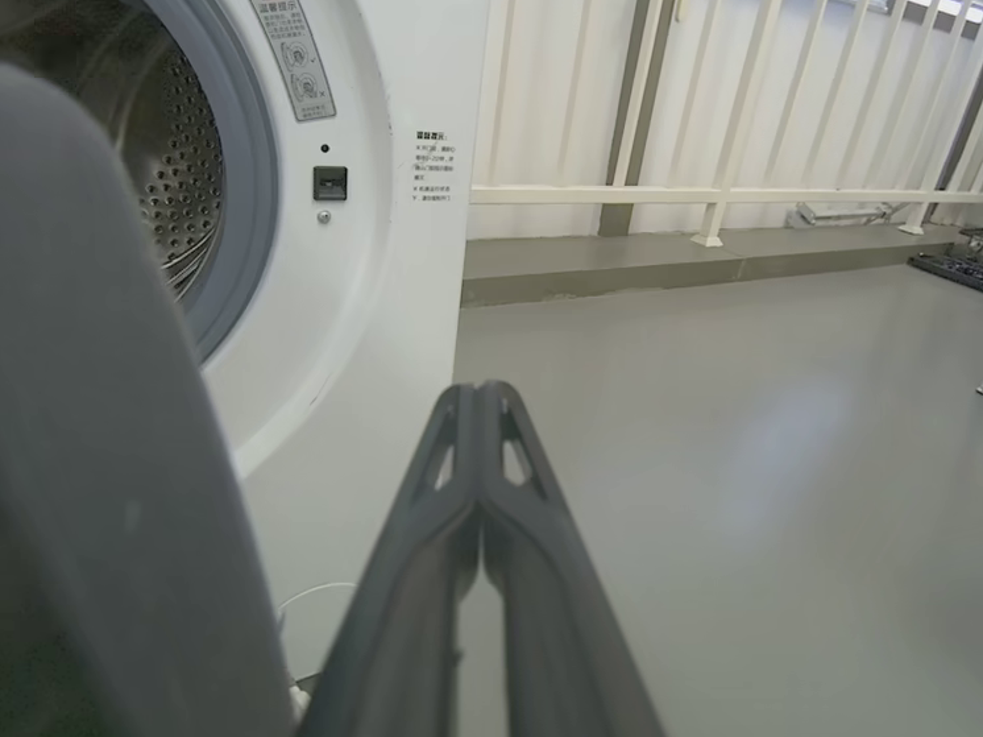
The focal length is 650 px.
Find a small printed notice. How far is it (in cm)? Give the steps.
Location: (436, 152)
Edges: (431, 201), (435, 132)
Span in the image = sqrt((435 - 431)^2 + (201 - 132)^2) = 69 px
Real span ≈ 4.4 cm
Depth = focal length * real span / span in the image = 650 * 4.4 / 69 = 41.4 cm
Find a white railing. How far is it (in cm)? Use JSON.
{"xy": [887, 158], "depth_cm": 206.9}
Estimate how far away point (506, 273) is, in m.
1.457
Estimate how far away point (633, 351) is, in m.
1.297
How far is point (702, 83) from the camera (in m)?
1.622
